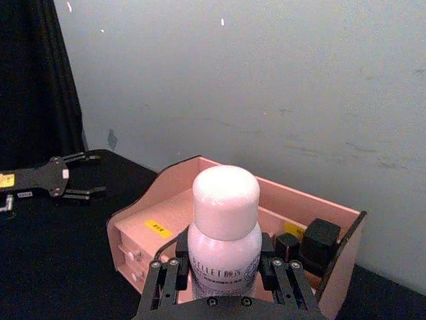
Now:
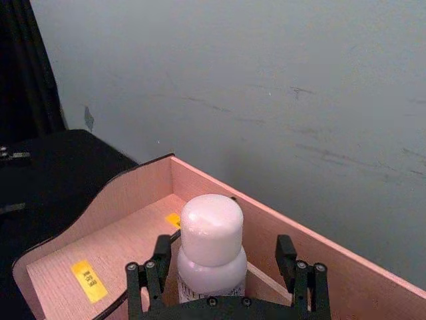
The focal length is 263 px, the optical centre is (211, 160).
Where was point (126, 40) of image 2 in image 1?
[156, 78]
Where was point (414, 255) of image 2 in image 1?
[360, 210]
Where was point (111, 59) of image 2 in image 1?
[140, 92]
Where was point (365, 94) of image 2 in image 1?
[322, 111]
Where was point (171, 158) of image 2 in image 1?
[199, 158]
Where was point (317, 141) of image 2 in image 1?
[296, 142]
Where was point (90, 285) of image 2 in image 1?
[160, 230]
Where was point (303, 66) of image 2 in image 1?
[285, 95]
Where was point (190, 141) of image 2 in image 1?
[206, 150]
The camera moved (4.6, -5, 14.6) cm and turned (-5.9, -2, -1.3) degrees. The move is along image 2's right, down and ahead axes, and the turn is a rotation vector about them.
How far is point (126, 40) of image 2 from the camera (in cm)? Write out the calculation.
Match in image 1: (156, 78)
Lens distortion: small
Corrected for the turn = (156, 78) rotated by (5.9, 2, 1.3) degrees = (166, 47)
Disparity in x = 166 - 126 = 40 px
Pixels from centre = 166 - 211 = -45 px
Depth = (focal length × move right - pixels from centre × move ahead) / disparity = (263 × 4.6 - (-45) × 14.6) / 40 = (1209.8 - (-657)) / 40 = 1866.8 / 40 = 46.7 cm
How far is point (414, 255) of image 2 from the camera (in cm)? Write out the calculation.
Match in image 1: (360, 210)
Lens distortion: small
Corrected for the turn = (360, 210) rotated by (5.9, 2, 1.3) degrees = (369, 187)
Disparity in y = 187 - 255 = -68 px
Pixels from centre = 187 - 160 = 27 px
Depth = (focal length × move down - pixels from centre × move ahead) / disparity = (263 × (-5) - 27 × 14.6) / (-68) = (-1315 - 394.2) / (-68) = -1709.2 / (-68) = 25.1 cm
